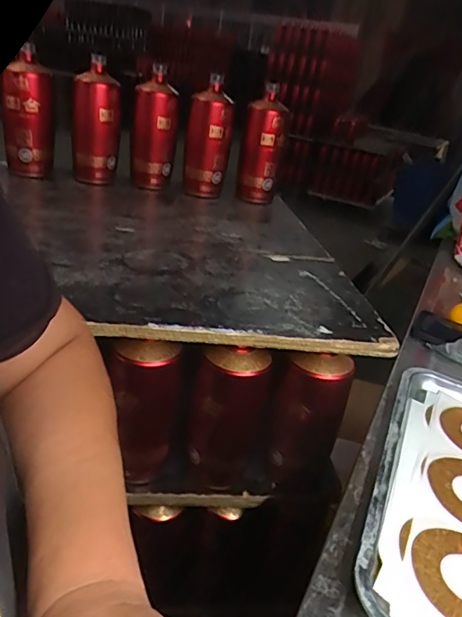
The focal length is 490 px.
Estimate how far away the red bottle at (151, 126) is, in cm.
91.9
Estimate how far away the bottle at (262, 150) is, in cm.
95.6
